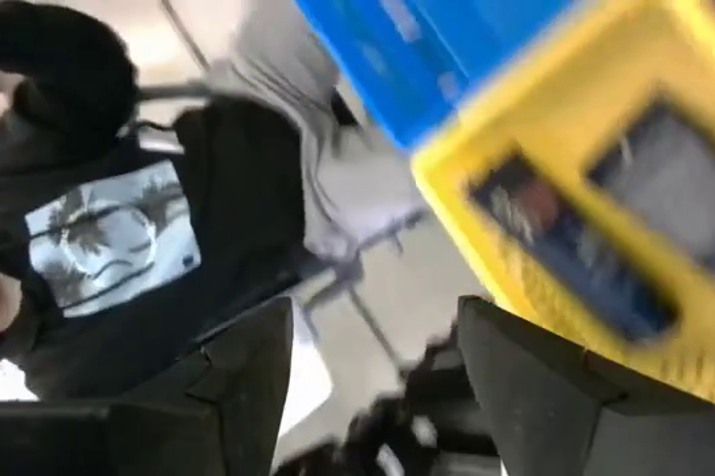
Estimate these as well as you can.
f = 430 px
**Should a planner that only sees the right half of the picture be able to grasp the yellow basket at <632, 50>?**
yes

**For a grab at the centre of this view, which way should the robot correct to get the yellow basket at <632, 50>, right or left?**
right

